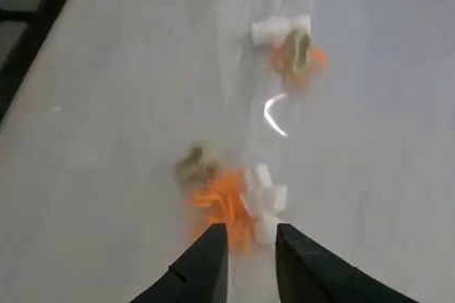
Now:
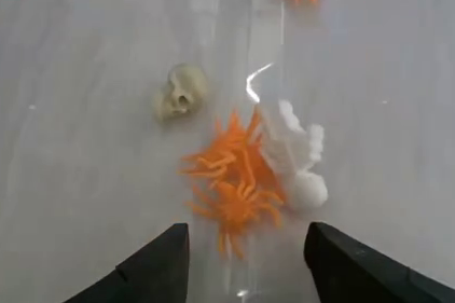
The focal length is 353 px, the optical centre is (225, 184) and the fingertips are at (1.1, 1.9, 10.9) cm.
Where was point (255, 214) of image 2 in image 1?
[232, 244]
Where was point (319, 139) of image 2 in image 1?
[283, 195]
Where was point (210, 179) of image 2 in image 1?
[201, 209]
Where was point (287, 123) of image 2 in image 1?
[261, 180]
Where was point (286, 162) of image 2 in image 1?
[257, 208]
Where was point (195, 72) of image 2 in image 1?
[208, 145]
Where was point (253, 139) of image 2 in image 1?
[237, 190]
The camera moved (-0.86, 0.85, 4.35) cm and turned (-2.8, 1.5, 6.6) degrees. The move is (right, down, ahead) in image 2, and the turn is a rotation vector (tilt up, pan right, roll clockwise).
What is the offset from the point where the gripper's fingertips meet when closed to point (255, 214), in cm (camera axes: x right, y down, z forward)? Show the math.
Same point in image 1: (232, 244)
Lens distortion: small
Corrected for the turn = (232, 244) rotated by (2.8, -1.5, -6.6) degrees = (229, 226)
Parallax in x = 229 - 255 = -26 px
Pixels from centre = 229 - 225 = 4 px
Depth = (focal length · move right - pixels from centre · move ahead) / parallax = (353 · (-0.86) - 4 · 4.35) / (-26) = (-303.58 - 17.4) / (-26) = -320.98 / (-26) = 12.3 cm
Right of the camera = (x - centre x) · depth / focal length = (255 - 225) · 12.3 / 353 = 1.0 cm
Down from the camera = (y - centre y) · depth / focal length = (214 - 184) · 12.3 / 353 = 1.0 cm
Offset = (right, down, depth) - fingertips = (1.0, 1.0, 12.3) - (1.1, 1.9, 10.9) = (-0.1, -0.9, 1.4) cm
If I closed now, would that point be between the fingertips? no
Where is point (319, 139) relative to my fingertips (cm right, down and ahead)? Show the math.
Same point in image 1: (283, 195)
Lens distortion: small
Corrected for the turn = (283, 195) rotated by (2.8, -1.5, -6.6) degrees = (273, 172)
Parallax in x = 273 - 319 = -46 px
Pixels from centre = 273 - 225 = 48 px
Depth = (focal length · move right - pixels from centre · move ahead) / parallax = (353 · (-0.86) - 48 · 4.35) / (-46) = (-303.58 - 208.8) / (-46) = -512.38 / (-46) = 11.1 cm
Right of the camera = (x - centre x) · depth / focal length = (319 - 225) · 11.1 / 353 = 3.0 cm
Down from the camera = (y - centre y) · depth / focal length = (139 - 184) · 11.1 / 353 = -1.4 cm
Offset = (right, down, depth) - fingertips = (3.0, -1.4, 11.1) - (1.1, 1.9, 10.9) = (1.9, -3.3, 0.2) cm
If I closed now, would that point be between the fingertips? no
